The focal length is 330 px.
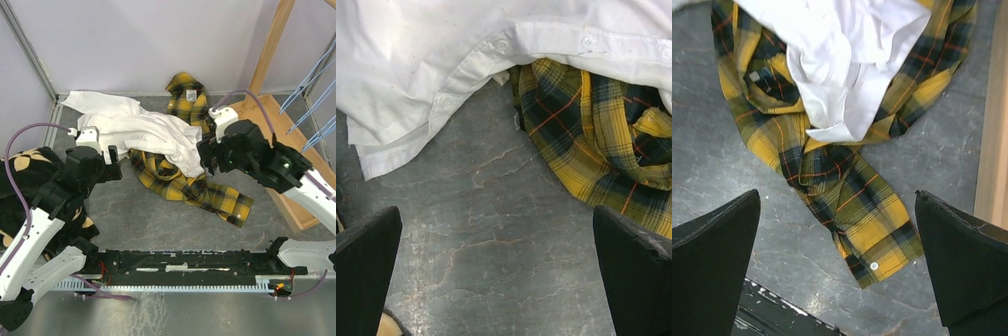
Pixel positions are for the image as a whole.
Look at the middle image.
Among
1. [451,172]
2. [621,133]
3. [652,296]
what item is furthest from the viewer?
[451,172]

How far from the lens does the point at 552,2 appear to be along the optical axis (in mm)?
313

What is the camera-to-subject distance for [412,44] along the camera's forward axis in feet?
1.182

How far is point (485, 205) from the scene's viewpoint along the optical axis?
37.0 centimetres

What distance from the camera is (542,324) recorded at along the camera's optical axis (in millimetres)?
356

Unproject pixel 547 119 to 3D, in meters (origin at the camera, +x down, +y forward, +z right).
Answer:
(-0.048, 0.334, 0.043)

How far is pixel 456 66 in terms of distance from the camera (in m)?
0.321

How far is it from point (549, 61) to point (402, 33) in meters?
0.170

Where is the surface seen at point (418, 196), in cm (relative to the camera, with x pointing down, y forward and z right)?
(3.2, 36.4, -9.4)

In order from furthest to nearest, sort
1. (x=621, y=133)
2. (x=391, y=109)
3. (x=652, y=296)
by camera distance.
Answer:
(x=391, y=109) → (x=621, y=133) → (x=652, y=296)

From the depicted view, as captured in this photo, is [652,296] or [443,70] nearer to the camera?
[652,296]

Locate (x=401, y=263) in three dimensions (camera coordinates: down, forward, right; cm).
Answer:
(10.3, 35.1, -11.0)

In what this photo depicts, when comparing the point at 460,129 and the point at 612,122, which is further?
the point at 460,129

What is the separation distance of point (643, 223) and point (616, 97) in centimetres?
13.1

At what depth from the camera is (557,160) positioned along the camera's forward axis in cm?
35.0

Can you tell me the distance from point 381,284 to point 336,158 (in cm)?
28.0

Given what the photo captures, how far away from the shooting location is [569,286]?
0.365 metres

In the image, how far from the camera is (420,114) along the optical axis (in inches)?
13.65

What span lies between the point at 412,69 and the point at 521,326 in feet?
0.965

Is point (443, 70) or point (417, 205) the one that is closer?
point (443, 70)

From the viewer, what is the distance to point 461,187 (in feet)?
1.214

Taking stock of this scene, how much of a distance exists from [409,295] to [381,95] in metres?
0.210

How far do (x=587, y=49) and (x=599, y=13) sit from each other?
0.132 feet
